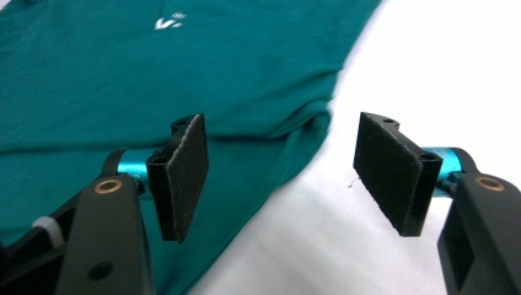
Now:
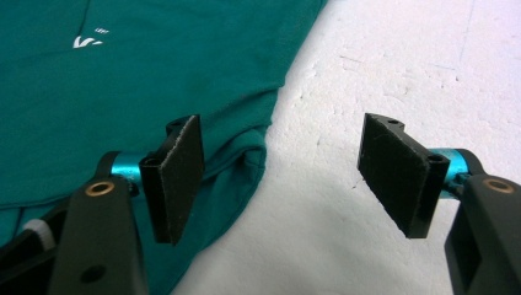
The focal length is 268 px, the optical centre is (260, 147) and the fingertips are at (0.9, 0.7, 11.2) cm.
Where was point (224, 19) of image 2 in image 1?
[288, 11]
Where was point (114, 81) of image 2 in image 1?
[195, 57]
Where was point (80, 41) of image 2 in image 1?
[162, 22]
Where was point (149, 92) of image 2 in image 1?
[226, 68]
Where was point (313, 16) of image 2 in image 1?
[368, 14]
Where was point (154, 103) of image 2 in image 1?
[231, 77]
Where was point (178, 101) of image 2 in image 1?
[254, 75]
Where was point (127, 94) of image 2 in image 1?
[207, 68]
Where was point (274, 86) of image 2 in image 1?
[336, 68]
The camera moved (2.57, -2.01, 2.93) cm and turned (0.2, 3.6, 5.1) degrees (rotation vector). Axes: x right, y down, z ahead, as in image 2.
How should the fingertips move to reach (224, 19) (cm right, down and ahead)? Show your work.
Match in image 1: (288, 11)
Lens distortion: small
Without the rotation = (288, 11) rotated by (-0.2, -3.6, -5.1) degrees = (259, 11)
Parallax in x = 259 − 224 = 35 px
Pixels from centre = 259 − 260 = -1 px
Depth = (focal length × move right − pixels from centre × move ahead) / parallax = (268 × 2.57 − (-1) × 2.93) / 35 = (688.76 − (-2.93)) / 35 = 691.69 / 35 = 19.8 cm
Right of the camera = (x − centre x) × depth / focal length = (224 − 260) × 19.8 / 268 = -2.7 cm
Down from the camera = (y − centre y) × depth / focal length = (19 − 147) × 19.8 / 268 = -9.5 cm
From the fingertips = (right, down, depth) − fingertips = (-2.7, -9.5, 19.8) − (0.9, 0.7, 11.2) = (-3.6, -10.2, 8.6) cm
Would the fingertips close on that exact spot? no
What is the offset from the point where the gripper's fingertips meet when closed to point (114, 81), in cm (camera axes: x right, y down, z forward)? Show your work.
Match in image 1: (195, 57)
Lens distortion: small
Without the rotation = (195, 57) rotated by (-0.2, -3.6, -5.1) degrees = (169, 63)
Parallax in x = 169 − 114 = 55 px
Pixels from centre = 169 − 260 = -91 px
Depth = (focal length × move right − pixels from centre × move ahead) / parallax = (268 × 2.57 − (-91) × 2.93) / 55 = (688.76 − (-266.63)) / 55 = 955.39 / 55 = 17.4 cm
Right of the camera = (x − centre x) × depth / focal length = (114 − 260) × 17.4 / 268 = -9.5 cm
Down from the camera = (y − centre y) × depth / focal length = (81 − 147) × 17.4 / 268 = -4.3 cm
From the fingertips = (right, down, depth) − fingertips = (-9.5, -4.3, 17.4) − (0.9, 0.7, 11.2) = (-10.4, -5.0, 6.2) cm
Would the fingertips close on that exact spot? no
